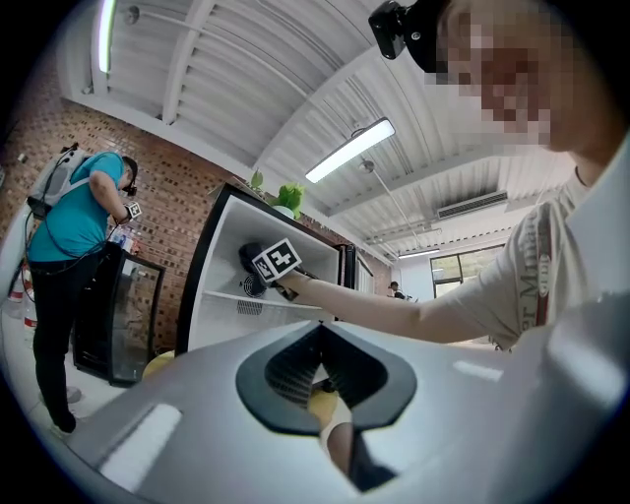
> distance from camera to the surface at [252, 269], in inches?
Its depth is about 17.6 in.
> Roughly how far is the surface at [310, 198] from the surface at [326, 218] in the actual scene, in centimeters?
Looks like 52.4 cm.
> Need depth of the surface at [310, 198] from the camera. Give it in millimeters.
I'd estimate 2821 mm.
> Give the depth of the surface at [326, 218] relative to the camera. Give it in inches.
120.2 in from the camera.
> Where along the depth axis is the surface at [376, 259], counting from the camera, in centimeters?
The surface at [376, 259] sits about 417.6 cm away.
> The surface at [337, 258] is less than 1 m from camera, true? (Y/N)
Y
